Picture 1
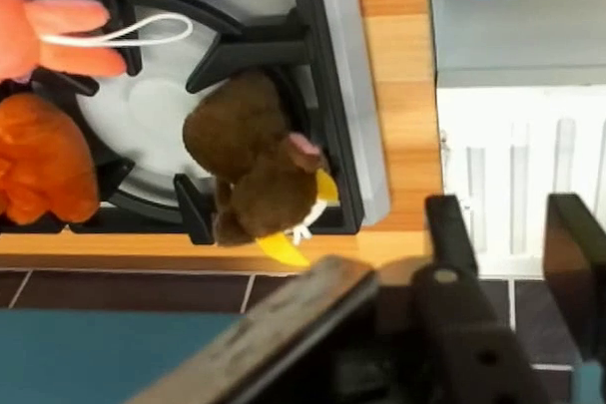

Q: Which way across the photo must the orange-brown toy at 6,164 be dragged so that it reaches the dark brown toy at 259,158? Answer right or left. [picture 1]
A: right
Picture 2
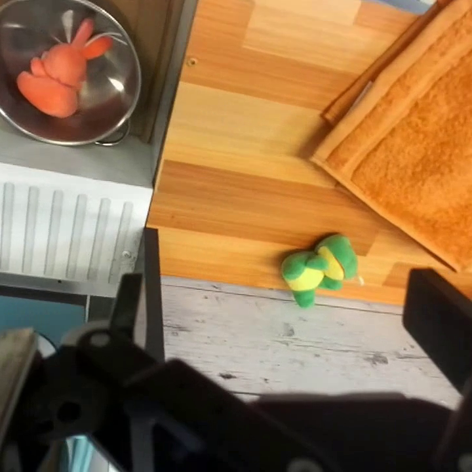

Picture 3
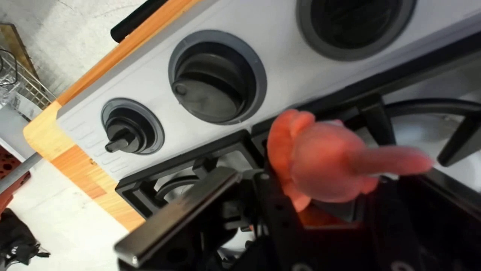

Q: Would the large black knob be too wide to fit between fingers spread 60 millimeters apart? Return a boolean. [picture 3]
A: false
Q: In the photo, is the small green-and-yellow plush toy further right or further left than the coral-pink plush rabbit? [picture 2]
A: right
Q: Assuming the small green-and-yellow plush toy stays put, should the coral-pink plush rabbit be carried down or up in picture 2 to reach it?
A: down
